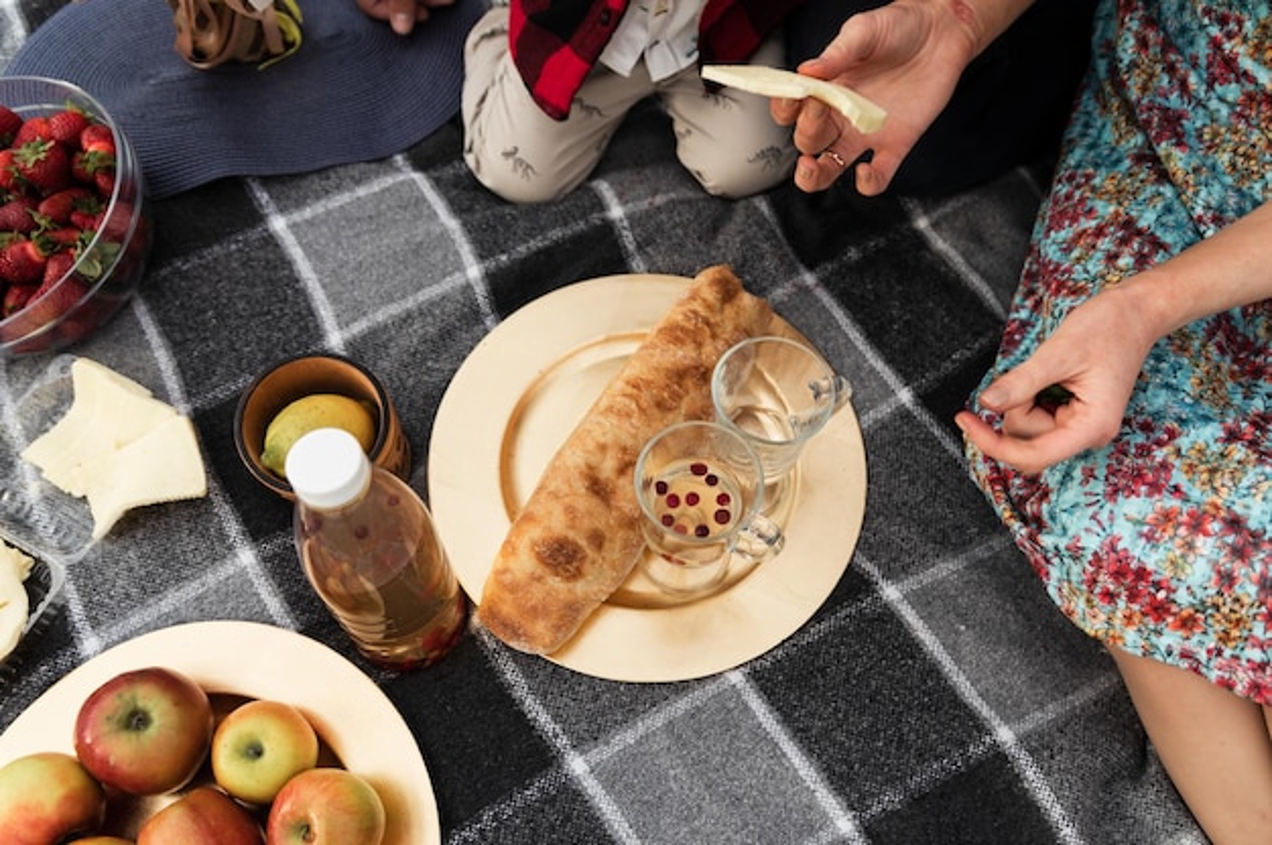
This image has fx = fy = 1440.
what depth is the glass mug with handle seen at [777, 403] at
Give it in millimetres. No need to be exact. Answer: about 969mm
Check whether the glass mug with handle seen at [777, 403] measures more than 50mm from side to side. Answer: yes
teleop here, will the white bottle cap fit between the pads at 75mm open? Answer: yes
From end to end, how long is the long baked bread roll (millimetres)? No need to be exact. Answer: about 274mm
